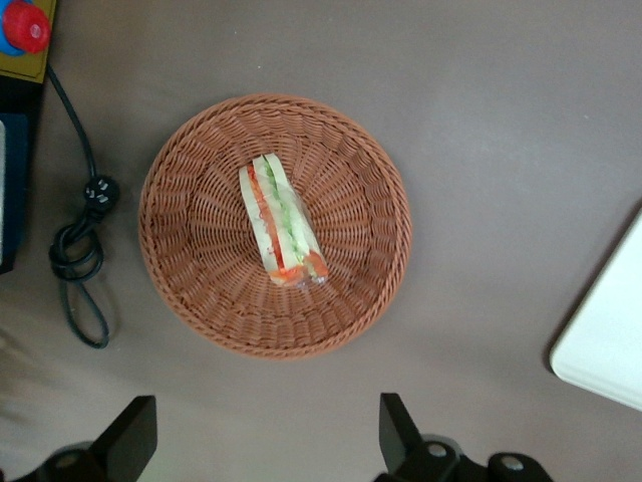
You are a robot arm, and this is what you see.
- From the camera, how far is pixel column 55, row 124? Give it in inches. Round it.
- Approx. 17 in
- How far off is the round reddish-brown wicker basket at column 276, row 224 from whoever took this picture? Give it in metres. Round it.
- Approx. 0.37 m
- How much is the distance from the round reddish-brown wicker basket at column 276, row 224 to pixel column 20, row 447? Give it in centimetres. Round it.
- Approx. 53 cm
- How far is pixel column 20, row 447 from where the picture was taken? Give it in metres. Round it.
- Approx. 0.56 m
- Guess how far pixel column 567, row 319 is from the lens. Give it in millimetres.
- Approx. 498 mm
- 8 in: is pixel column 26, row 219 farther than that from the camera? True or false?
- True
